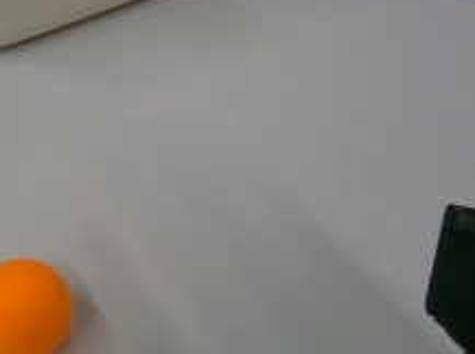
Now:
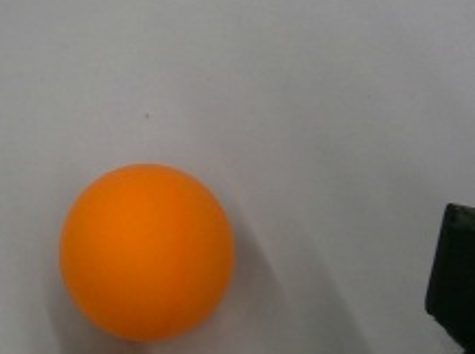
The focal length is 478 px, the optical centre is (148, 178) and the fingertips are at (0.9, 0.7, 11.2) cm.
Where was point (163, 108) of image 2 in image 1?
[37, 227]
